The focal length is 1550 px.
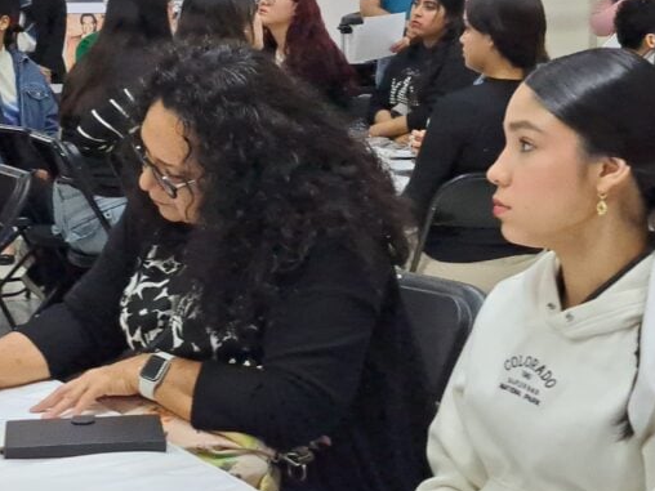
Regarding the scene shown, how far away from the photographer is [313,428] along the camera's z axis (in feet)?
7.48

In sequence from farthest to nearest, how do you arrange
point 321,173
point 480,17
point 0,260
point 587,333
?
1. point 0,260
2. point 480,17
3. point 321,173
4. point 587,333

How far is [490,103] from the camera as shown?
4558 mm

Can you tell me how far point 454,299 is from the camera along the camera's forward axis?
2.46 meters

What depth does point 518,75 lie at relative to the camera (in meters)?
4.61

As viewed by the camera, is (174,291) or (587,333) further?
(174,291)

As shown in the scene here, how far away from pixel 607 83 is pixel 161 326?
2.91 feet

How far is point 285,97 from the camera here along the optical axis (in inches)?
94.8

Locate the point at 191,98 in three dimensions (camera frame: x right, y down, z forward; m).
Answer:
(-0.21, -0.23, 2.37)

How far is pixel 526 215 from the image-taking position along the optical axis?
1.99 m

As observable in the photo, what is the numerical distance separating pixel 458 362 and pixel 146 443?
0.45m

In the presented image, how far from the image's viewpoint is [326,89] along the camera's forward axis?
6667mm

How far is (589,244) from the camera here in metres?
1.99

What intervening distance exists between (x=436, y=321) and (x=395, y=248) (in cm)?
18

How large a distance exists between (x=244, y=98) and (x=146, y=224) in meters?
0.35

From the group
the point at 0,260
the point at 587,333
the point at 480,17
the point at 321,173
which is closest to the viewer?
the point at 587,333

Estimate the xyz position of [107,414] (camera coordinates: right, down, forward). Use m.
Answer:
(-0.32, 0.25, 2.26)

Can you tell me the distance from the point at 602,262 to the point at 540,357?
0.14 meters

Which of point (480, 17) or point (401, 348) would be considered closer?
point (401, 348)

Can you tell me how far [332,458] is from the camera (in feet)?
7.79

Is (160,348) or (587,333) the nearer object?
(587,333)

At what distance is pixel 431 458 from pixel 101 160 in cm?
330

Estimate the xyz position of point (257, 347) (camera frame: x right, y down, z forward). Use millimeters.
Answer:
(-107, 155, 2351)
